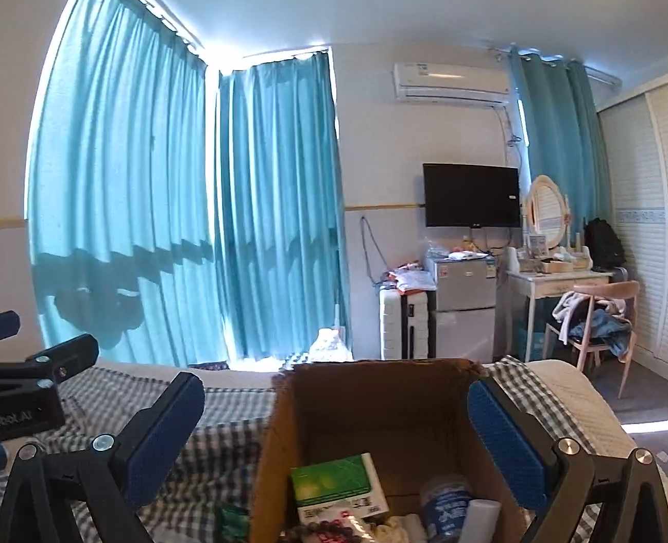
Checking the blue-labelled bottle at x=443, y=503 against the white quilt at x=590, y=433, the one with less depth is the blue-labelled bottle.
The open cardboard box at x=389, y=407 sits 37.1 centimeters from the camera.
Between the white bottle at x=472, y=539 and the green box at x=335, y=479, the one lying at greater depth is the green box.
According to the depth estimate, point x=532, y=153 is 192.6 centimeters from the camera.
